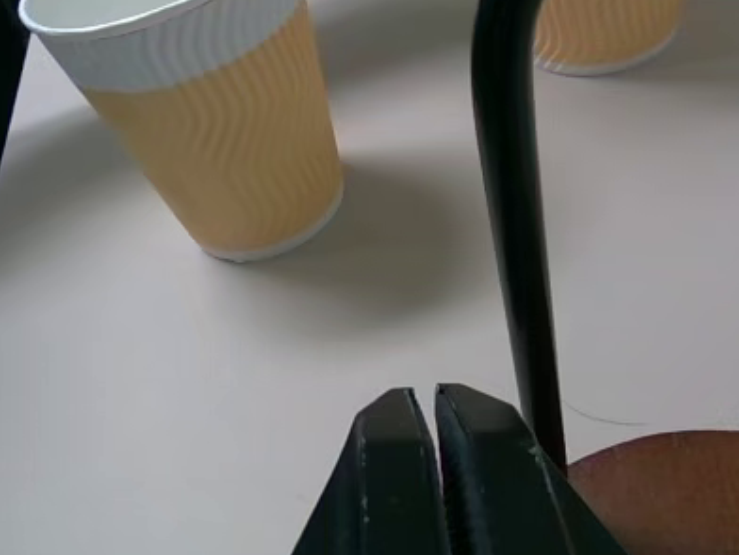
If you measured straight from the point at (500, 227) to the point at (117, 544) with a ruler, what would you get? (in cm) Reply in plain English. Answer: Measured point to point, the point at (500, 227) and the point at (117, 544) are 14.3 cm apart.
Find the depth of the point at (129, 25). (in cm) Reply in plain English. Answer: The distance between the lens and the point at (129, 25) is 17.8 cm.
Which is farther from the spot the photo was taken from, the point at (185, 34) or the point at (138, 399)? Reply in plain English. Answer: Between the point at (185, 34) and the point at (138, 399), the greater distance from the camera belongs to the point at (138, 399).
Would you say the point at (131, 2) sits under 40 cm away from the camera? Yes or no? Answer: yes
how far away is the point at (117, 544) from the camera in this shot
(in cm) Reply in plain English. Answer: The depth of the point at (117, 544) is 17.8 cm.
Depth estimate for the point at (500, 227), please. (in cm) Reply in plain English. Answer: The point at (500, 227) is at a depth of 8.0 cm.
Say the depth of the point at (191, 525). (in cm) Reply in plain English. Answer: The scene depth at the point at (191, 525) is 17.7 cm.
